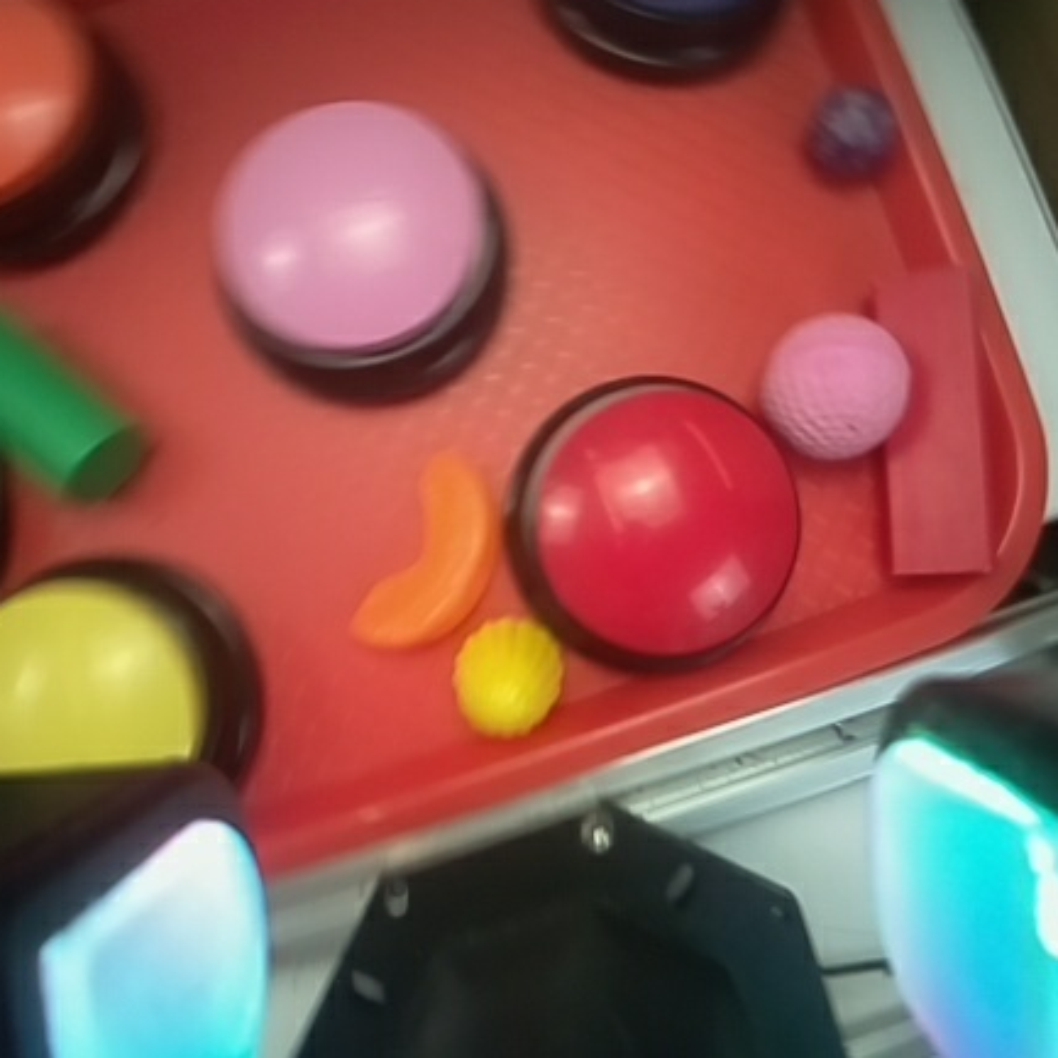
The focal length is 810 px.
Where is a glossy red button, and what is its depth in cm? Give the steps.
Location: (660, 516)
Opposite edges: (550, 626), (755, 420)
Size in pixels = √((755 − 550)² + (626 − 420)²) = 291 px
Actual size ≈ 8.1 cm
Distance from the camera = focal length × actual size ÷ size in pixels = 810 × 8.1 ÷ 291 = 22.5 cm
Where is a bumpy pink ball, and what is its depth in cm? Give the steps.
Location: (834, 382)
Opposite edges: (786, 438), (891, 332)
Size in pixels = √((891 − 786)² + (438 − 332)²) = 149 px
Actual size ≈ 4.1 cm
Distance from the camera = focal length × actual size ÷ size in pixels = 810 × 4.1 ÷ 149 = 22.3 cm
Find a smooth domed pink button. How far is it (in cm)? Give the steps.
Location: (355, 235)
Opposite edges: (221, 287), (482, 183)
Size in pixels = √((482 − 221)² + (287 − 183)²) = 281 px
Actual size ≈ 7.8 cm
Distance from the camera = focal length × actual size ÷ size in pixels = 810 × 7.8 ÷ 281 = 22.5 cm
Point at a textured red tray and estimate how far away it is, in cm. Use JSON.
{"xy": [316, 563], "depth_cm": 24.4}
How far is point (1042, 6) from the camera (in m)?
0.249
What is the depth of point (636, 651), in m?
0.221
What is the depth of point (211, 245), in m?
0.249
